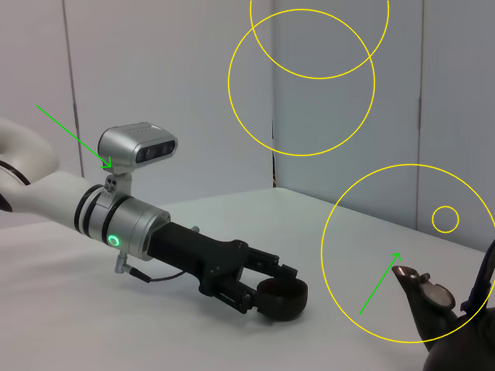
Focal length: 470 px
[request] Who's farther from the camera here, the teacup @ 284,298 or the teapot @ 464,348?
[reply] The farther one is the teacup.
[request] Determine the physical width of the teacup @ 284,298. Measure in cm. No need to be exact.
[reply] I'd put it at 5 cm.
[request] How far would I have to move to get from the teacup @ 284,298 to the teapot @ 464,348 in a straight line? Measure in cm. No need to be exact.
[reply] My estimate is 20 cm.
